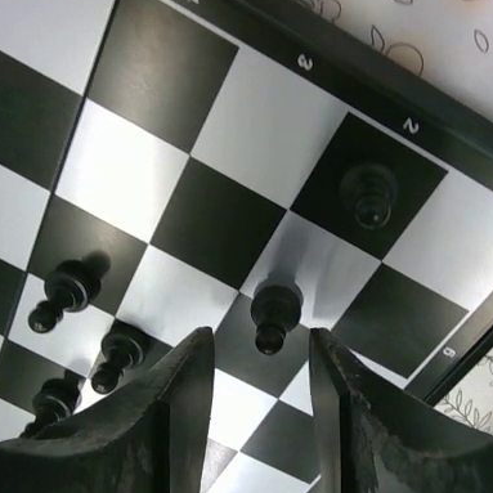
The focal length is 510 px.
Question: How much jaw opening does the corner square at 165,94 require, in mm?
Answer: 31 mm.

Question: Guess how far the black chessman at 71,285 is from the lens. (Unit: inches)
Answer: 6 in.

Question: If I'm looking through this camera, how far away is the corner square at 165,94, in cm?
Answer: 13 cm.

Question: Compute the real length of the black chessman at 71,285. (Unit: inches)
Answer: 1 in.

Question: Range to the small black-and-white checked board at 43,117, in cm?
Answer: 14 cm.

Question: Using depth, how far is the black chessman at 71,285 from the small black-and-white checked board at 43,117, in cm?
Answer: 5 cm.

